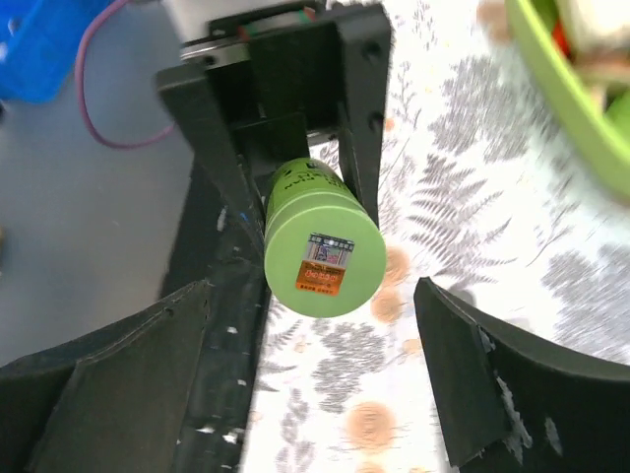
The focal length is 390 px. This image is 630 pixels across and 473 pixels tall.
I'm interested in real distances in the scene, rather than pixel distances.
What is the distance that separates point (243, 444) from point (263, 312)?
12.1cm

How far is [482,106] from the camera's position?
0.431 m

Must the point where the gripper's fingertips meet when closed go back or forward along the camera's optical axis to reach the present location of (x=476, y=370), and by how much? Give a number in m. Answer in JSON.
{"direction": "back", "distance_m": 0.055}

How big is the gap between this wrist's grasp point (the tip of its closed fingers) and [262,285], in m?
0.263

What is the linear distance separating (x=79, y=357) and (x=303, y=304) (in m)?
0.090

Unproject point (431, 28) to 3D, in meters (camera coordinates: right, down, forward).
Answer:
(0.150, -0.274, 0.495)

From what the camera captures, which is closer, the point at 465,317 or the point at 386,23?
the point at 465,317

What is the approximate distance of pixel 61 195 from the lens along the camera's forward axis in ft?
1.705

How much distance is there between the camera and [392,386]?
33.8 centimetres

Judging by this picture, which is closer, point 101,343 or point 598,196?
point 101,343

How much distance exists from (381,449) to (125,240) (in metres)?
0.363

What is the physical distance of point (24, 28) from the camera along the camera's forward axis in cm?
54.6

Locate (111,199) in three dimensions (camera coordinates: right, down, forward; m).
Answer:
(-0.263, -0.053, 0.496)

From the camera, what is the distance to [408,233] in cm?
39.1

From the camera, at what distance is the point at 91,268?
46.0 centimetres

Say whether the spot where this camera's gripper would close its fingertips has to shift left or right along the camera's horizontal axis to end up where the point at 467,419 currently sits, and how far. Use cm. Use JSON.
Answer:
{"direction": "right", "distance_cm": 4.1}

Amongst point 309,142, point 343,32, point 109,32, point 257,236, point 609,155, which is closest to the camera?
point 343,32

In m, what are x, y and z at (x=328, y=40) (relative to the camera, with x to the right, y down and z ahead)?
(0.006, -0.086, 0.165)

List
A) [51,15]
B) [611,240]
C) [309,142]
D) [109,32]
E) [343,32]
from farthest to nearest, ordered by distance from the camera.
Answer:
[109,32]
[51,15]
[611,240]
[309,142]
[343,32]

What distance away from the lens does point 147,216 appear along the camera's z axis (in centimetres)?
47.2

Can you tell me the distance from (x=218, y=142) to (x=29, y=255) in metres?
0.455

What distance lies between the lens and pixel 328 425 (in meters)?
0.336

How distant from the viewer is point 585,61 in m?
0.354

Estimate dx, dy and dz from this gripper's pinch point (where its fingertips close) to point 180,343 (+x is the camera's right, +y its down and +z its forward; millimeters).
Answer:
(-40, 12, -31)

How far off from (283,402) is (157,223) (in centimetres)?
25.9

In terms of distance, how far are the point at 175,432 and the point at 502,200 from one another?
36.5 cm
